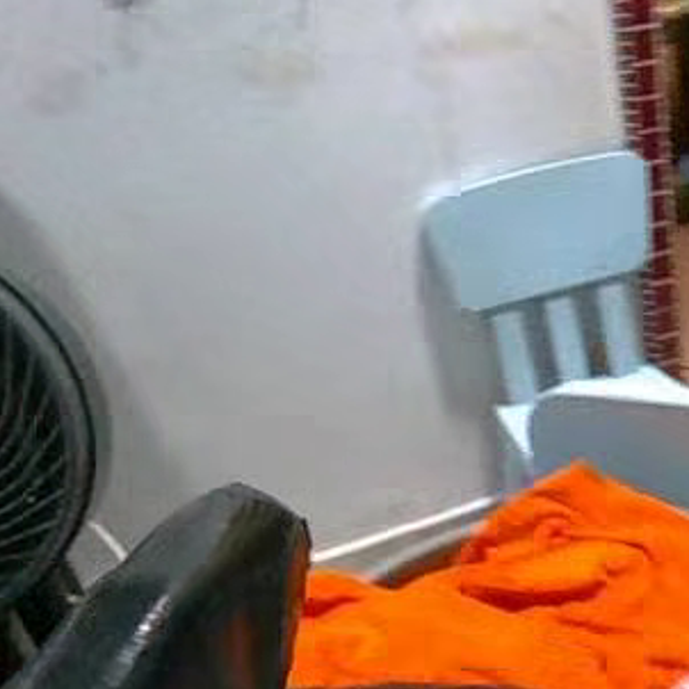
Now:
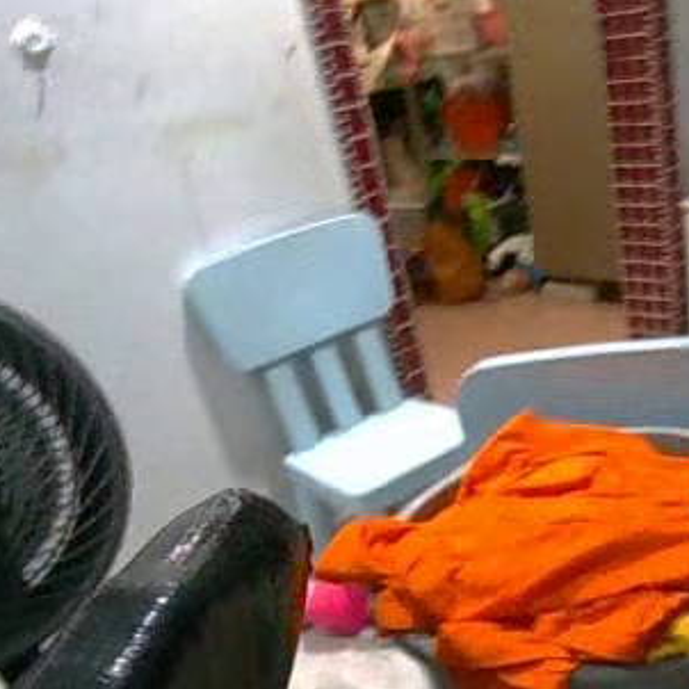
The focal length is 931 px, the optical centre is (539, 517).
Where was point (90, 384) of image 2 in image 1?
[48, 359]
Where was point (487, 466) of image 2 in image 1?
[510, 525]
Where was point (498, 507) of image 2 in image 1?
[436, 608]
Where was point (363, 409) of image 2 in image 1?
[593, 369]
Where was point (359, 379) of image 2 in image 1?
[594, 336]
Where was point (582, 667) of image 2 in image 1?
out of view
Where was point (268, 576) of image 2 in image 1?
on the gripper
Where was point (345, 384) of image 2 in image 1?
[578, 339]
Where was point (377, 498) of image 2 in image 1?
hidden
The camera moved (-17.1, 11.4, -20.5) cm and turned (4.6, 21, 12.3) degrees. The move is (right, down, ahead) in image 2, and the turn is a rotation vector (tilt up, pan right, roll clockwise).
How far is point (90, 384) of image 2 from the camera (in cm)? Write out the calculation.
Same point in image 1: (48, 359)
Lens distortion: small
Corrected for the turn = (48, 359) rotated by (-4.6, -21, -12.3) degrees = (-541, 584)
Parallax in x = -541 - 90 = -631 px
Pixels from centre = -541 - 539 = -1080 px
Depth = (focal length * move right - pixels from centre * move ahead) / parallax = (931 * (-17.1) - (-1080) * (-20.5)) / (-631) = (-15920.1 - 22140) / (-631) = -38060.1 / (-631) = 60.3 cm
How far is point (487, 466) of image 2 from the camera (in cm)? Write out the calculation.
Same point in image 1: (510, 525)
Lens distortion: small
Corrected for the turn = (510, 525) rotated by (-4.6, -21, -12.3) degrees = (161, 650)
Parallax in x = 161 - 487 = -326 px
Pixels from centre = 161 - 539 = -378 px
Depth = (focal length * move right - pixels from centre * move ahead) / parallax = (931 * (-17.1) - (-378) * (-20.5)) / (-326) = (-15920.1 - 7749) / (-326) = -23669.1 / (-326) = 72.6 cm
